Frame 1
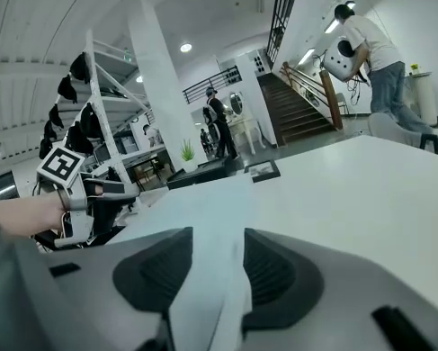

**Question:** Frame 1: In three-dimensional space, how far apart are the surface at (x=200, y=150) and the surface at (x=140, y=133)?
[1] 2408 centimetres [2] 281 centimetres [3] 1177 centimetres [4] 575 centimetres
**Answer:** 4

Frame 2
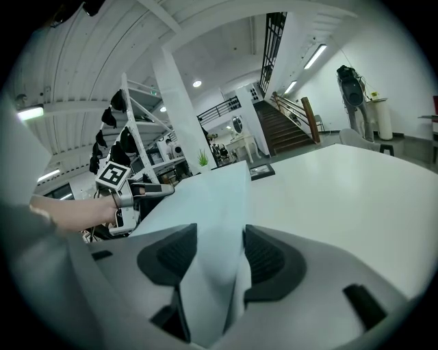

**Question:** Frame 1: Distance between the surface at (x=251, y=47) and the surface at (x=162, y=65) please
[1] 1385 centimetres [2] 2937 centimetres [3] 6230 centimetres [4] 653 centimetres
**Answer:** 4

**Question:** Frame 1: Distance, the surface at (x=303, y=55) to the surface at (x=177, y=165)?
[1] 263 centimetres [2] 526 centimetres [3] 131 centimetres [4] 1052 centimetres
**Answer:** 2

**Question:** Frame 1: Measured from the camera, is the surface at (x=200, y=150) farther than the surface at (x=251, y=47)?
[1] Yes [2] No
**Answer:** 2

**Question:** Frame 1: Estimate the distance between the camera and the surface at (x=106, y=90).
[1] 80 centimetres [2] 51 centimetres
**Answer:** 1

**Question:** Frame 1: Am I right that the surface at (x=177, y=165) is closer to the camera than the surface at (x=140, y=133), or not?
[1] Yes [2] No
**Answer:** 1

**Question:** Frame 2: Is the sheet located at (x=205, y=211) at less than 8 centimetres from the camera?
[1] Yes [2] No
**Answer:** 2

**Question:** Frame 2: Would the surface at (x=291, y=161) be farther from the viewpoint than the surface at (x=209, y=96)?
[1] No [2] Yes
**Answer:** 1

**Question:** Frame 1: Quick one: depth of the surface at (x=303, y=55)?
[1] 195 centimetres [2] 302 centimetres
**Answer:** 2

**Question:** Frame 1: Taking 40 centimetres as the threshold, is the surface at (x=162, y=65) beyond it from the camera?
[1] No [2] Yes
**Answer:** 2

